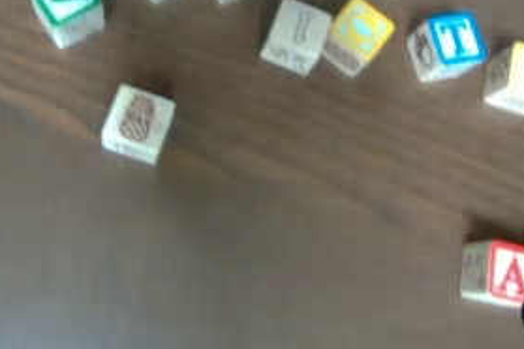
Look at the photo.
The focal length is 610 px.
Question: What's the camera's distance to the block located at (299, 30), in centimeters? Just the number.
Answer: 34.1

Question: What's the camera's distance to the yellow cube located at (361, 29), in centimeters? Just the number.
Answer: 34.8

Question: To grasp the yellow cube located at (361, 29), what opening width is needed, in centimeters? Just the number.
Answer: 3.1

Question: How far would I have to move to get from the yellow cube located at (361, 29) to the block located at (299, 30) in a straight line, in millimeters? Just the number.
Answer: 37

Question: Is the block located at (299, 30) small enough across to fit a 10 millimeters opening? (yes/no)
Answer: No

